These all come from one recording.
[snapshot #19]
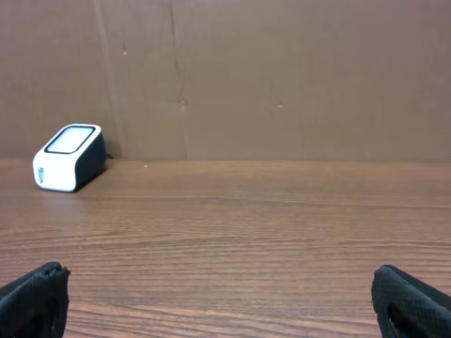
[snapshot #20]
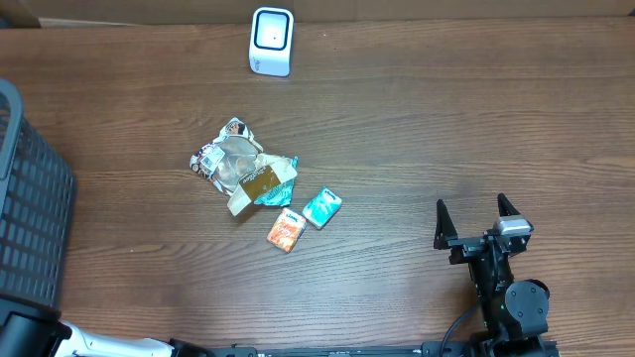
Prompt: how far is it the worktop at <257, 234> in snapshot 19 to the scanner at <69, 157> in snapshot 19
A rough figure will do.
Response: 14 inches

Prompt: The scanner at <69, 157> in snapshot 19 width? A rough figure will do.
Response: 6 inches

